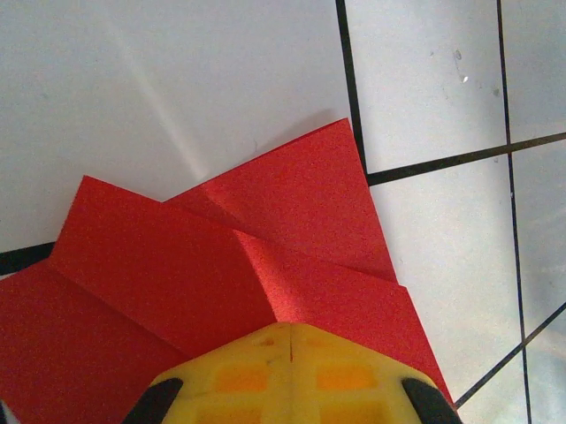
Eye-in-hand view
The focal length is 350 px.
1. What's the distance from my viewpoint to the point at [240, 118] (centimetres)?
8.7 centimetres.
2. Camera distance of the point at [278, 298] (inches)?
3.4 inches.
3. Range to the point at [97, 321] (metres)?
0.067 metres.
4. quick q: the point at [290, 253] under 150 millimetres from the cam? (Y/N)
Y.
